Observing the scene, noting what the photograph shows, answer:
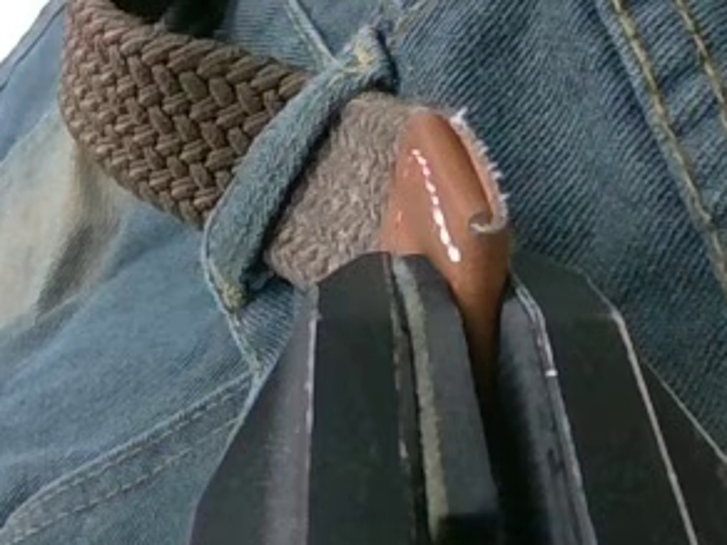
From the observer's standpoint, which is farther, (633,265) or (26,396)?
(26,396)

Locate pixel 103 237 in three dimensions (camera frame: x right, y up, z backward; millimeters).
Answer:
(-74, 10, -279)

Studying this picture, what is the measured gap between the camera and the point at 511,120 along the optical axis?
0.123 meters

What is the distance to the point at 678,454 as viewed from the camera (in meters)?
0.064

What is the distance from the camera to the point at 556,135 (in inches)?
4.65

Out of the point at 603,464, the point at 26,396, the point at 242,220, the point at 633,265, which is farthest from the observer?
the point at 26,396

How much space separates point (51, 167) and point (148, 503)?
0.167 m

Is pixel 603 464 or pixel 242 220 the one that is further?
pixel 242 220

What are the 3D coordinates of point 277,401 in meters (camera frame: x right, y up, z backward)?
(-0.006, -0.009, -0.069)

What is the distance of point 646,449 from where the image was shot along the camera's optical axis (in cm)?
6.4

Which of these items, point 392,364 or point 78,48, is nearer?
point 392,364

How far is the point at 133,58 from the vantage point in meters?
0.174

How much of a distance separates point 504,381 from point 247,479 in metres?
0.021

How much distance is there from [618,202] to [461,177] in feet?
0.100

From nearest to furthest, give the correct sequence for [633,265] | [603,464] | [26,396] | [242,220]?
[603,464], [633,265], [242,220], [26,396]

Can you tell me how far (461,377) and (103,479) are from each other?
164 millimetres

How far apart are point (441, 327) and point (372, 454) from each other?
1.5cm

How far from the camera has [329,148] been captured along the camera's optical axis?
0.434ft

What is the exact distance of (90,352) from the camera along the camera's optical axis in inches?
9.86

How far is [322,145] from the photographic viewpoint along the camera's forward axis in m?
0.134

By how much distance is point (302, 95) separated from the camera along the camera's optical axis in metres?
0.143

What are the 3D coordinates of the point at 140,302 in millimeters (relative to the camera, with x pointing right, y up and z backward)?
(-55, -7, -245)

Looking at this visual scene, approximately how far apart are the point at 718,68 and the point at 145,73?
10.3 cm
